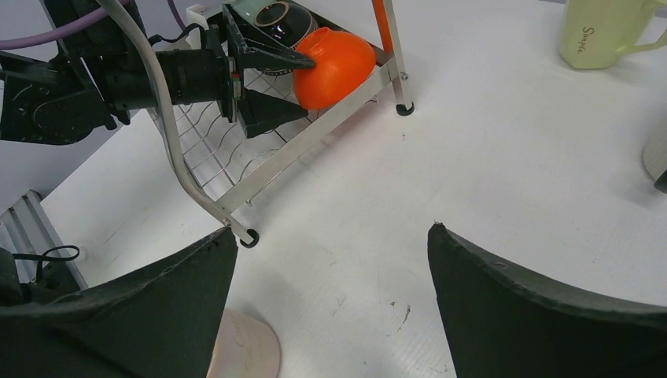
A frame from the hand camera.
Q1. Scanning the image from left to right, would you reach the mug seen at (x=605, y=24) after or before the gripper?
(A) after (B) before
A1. A

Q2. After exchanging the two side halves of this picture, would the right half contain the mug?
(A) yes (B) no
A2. B

